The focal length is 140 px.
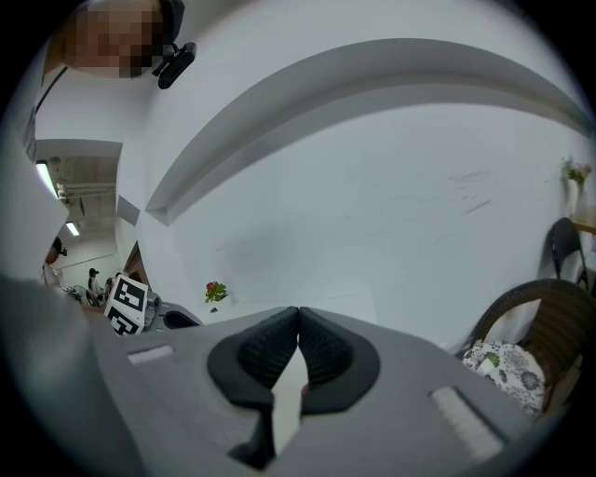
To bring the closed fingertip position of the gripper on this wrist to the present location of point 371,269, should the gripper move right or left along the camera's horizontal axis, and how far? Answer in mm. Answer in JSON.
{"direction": "right", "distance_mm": 239}

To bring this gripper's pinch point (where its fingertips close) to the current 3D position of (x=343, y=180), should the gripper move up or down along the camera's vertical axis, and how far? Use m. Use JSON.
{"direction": "up", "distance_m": 0.230}

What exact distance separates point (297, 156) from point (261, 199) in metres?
0.210

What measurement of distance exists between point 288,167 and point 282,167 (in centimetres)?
2.2

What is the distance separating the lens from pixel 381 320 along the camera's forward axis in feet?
1.421

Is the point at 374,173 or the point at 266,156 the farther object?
the point at 266,156

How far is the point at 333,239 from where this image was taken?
452mm

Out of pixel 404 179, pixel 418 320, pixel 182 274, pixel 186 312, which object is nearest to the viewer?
pixel 186 312

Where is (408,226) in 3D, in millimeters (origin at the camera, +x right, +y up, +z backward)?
(329, 31, -365)

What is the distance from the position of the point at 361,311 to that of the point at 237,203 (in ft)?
2.007

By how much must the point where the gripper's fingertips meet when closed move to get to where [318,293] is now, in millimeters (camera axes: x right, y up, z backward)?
(78, -159, -394)

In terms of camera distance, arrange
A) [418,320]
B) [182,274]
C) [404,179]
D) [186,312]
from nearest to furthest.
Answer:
[186,312] → [404,179] → [418,320] → [182,274]

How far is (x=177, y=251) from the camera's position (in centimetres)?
84.1

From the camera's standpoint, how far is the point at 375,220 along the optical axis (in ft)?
1.304

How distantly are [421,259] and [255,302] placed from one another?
68.5cm

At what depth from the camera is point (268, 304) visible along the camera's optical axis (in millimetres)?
572

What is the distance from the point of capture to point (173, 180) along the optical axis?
0.591 m

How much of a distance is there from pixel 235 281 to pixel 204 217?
37.5 cm

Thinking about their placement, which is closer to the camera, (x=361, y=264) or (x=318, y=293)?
(x=361, y=264)

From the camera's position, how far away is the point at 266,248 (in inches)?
21.55

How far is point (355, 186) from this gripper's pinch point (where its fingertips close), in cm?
40.2

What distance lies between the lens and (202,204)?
0.654 meters

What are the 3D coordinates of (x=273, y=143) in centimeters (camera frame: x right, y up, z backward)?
(-9.9, 35.0, -46.8)

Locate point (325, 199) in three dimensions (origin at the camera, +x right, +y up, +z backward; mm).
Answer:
(83, 120, -440)

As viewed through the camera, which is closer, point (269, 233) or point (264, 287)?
point (269, 233)

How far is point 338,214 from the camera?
1.424ft

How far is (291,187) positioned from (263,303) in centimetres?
50.1
